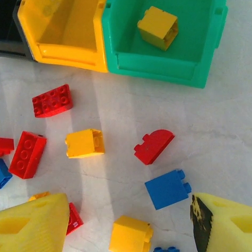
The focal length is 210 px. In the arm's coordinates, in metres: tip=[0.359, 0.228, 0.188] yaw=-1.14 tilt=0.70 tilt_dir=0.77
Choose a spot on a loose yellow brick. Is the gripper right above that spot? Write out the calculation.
Loose yellow brick: at (131, 234)
Where the gripper would land: (165, 181)
Offset right in the image ~ -0.040 m
Offset up in the image ~ -0.059 m
Image right, in the arm's axes = (cos(yaw), sin(yaw)) = (cos(-1.14), sin(-1.14)) = (0.418, -0.909)
Image up, in the arm's axes = (-sin(yaw), cos(yaw)) = (0.909, 0.418)
Move = offset right * image right + offset up * image up = -0.040 * (0.418, -0.909) + (-0.059) * (0.909, 0.418) = (-0.070, 0.012) m
Target = tip + move = (0.359, 0.228) + (-0.070, 0.012) = (0.289, 0.240) m
Length of the move = sqrt((-0.070)**2 + 0.012**2) = 0.071 m
Lined up (within 0.02 m)? 0.071 >= 0.02, so no
